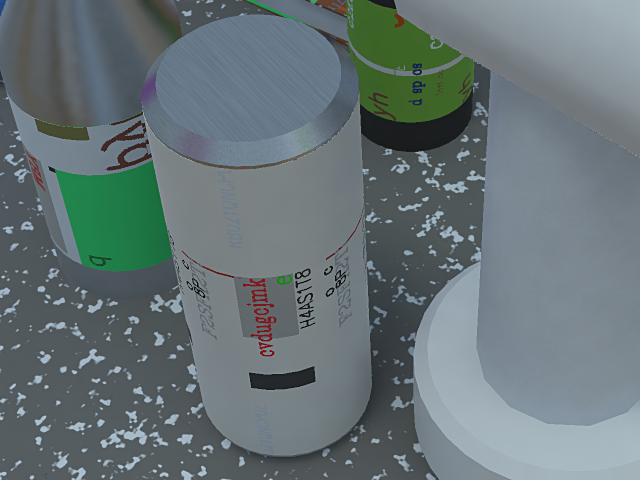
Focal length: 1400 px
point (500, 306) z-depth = 0.364 m
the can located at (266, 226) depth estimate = 0.339 m
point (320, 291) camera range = 0.365 m
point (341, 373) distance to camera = 0.398 m
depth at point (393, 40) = 0.465 m
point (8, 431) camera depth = 0.434 m
